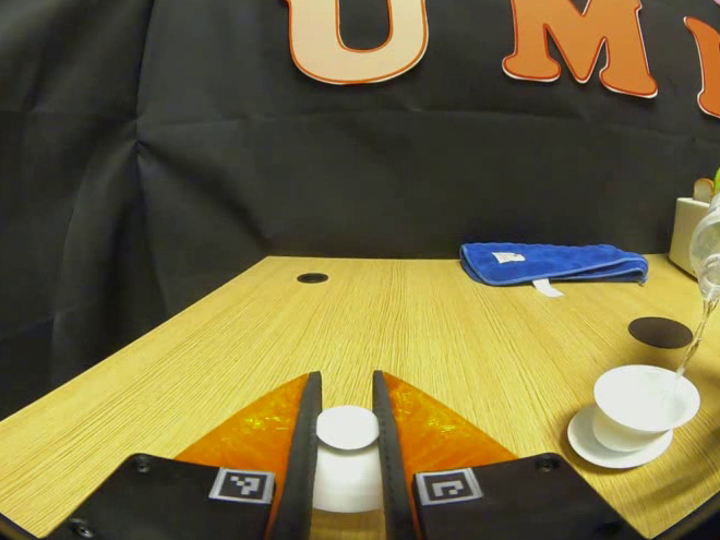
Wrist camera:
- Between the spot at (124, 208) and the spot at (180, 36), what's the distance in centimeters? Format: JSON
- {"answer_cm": 42.9}
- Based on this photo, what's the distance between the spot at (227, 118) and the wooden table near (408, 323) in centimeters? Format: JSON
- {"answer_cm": 55.5}
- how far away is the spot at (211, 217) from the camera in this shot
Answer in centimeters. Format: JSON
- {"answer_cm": 67.1}
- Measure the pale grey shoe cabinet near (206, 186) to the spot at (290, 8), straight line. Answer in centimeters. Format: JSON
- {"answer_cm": null}
